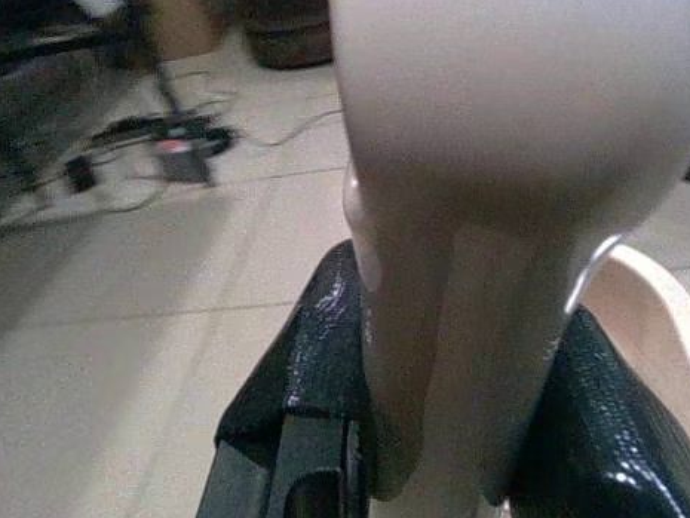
From the lens, the surface at (334,367) is about 0.062 meters away.
The distance between the lens and the surface at (355,325) is 0.069 meters.
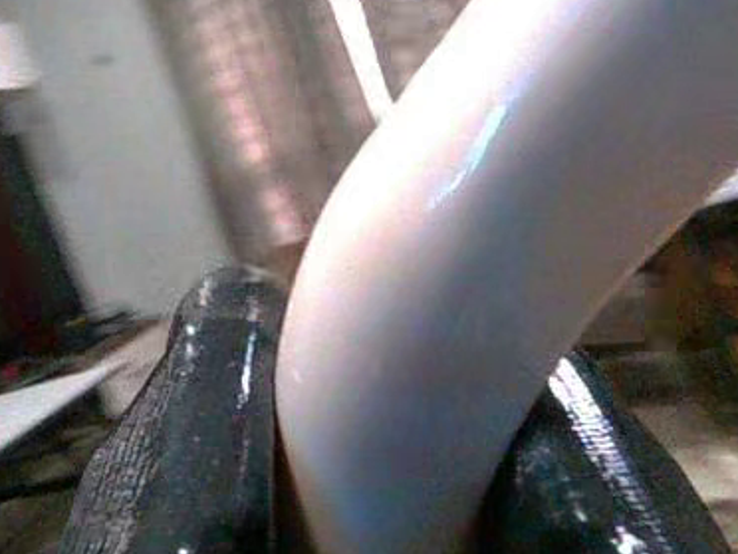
From the lens, the surface at (300,328) is about 0.065 meters away.
The distance between the lens and the surface at (381,521) is 0.064 meters.
